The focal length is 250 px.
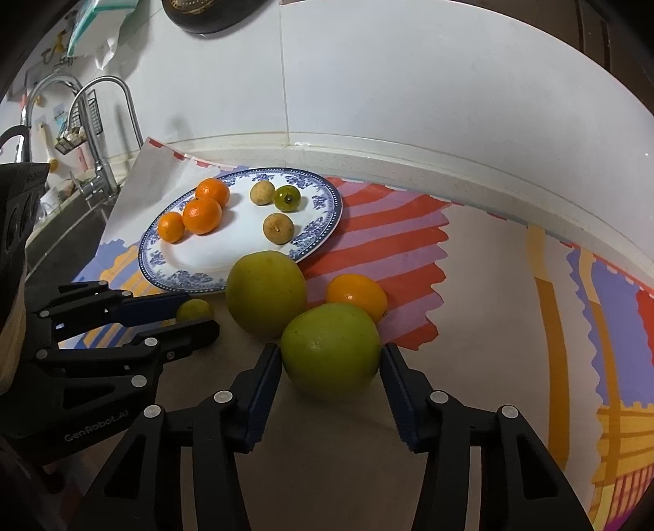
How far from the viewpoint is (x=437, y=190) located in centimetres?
24.6

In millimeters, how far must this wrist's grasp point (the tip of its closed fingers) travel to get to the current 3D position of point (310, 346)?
32

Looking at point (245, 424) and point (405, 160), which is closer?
point (245, 424)

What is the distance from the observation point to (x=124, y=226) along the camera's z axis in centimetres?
27.4

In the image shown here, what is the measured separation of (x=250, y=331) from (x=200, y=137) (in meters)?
0.378

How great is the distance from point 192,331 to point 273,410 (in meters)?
0.062

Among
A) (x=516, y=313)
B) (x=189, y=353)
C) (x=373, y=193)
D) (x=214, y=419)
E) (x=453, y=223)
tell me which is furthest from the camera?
(x=373, y=193)

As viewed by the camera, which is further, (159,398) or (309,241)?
(309,241)

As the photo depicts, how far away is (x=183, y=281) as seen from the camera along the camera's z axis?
0.568 feet

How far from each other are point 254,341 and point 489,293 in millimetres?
178

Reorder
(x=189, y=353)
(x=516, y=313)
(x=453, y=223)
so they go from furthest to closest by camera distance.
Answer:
(x=453, y=223) → (x=516, y=313) → (x=189, y=353)

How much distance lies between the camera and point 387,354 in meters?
0.101

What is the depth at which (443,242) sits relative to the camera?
8.48 inches

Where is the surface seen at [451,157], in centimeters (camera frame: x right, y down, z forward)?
(13.1, -13.4, 22.7)

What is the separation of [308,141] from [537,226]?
296mm

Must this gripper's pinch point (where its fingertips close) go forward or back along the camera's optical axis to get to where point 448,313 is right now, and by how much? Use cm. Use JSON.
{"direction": "forward", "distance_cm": 3.3}

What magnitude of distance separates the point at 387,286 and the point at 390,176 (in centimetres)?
14.7

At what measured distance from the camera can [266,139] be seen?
0.298 metres

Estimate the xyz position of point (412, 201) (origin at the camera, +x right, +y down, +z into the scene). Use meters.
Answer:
(0.088, -0.086, 0.253)

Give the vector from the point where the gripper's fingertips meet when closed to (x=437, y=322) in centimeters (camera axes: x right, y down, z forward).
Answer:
(7.1, -0.9, 2.9)

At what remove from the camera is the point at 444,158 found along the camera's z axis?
0.755 feet

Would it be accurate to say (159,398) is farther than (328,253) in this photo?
No

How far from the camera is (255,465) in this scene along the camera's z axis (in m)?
0.099

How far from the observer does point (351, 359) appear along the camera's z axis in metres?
0.097

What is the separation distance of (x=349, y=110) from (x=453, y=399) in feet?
0.934

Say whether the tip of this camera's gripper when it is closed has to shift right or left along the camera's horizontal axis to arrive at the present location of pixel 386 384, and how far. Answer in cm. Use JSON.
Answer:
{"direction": "right", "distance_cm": 2.2}

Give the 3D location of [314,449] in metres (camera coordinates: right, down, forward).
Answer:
(-0.008, 0.085, 0.107)
